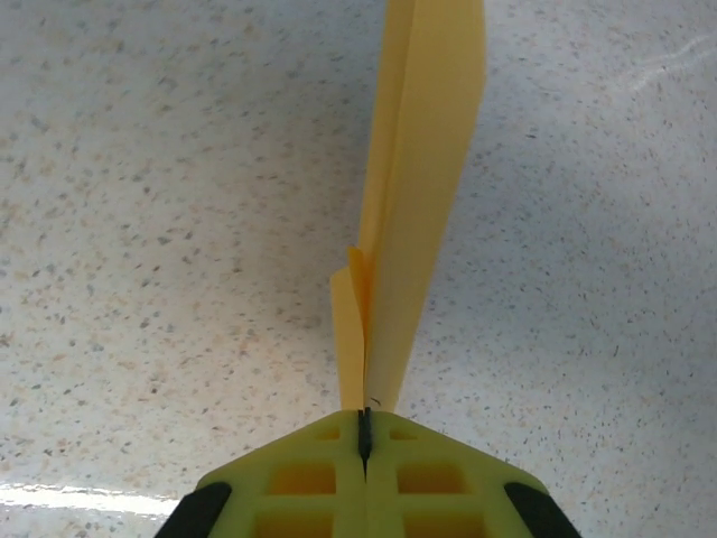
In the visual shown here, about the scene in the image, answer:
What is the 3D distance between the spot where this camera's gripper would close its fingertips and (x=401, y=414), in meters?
0.14

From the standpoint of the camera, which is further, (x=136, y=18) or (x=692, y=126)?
(x=692, y=126)

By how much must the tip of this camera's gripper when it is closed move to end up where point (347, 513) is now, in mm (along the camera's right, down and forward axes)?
(-3, -3, -36)

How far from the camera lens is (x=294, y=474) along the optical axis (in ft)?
0.23

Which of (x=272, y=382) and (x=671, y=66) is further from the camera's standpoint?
(x=671, y=66)

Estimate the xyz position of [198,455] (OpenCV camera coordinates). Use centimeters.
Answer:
(-6.8, 7.7, 18.4)

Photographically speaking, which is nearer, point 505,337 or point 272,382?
point 272,382

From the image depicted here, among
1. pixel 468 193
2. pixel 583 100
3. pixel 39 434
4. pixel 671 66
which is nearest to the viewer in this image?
pixel 39 434

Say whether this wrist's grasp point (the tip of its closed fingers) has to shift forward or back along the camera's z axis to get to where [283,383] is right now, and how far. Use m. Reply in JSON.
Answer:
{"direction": "forward", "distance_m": 0.106}

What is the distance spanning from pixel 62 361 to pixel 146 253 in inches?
1.99

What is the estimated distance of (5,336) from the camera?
0.517ft

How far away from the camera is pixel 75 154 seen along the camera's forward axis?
0.17 meters

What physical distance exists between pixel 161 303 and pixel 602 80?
300 mm

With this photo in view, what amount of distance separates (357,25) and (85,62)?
123 mm

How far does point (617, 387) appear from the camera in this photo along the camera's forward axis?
29.0 cm

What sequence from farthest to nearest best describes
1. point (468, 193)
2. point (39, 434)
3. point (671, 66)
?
point (671, 66)
point (468, 193)
point (39, 434)

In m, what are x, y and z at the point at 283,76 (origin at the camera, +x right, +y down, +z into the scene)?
(-0.035, -0.091, 0.201)

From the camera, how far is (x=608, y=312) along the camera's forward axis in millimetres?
287

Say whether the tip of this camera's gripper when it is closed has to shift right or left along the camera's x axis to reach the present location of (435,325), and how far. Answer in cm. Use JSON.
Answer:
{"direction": "right", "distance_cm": 3.8}

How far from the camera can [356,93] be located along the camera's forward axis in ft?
0.71

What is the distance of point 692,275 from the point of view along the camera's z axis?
0.33 meters

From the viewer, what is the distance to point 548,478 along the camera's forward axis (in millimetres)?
264

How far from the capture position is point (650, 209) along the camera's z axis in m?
0.31

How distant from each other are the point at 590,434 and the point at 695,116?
0.25 meters

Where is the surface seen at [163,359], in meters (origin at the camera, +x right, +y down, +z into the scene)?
(-0.081, 0.035, 0.179)

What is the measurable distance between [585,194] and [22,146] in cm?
29.5
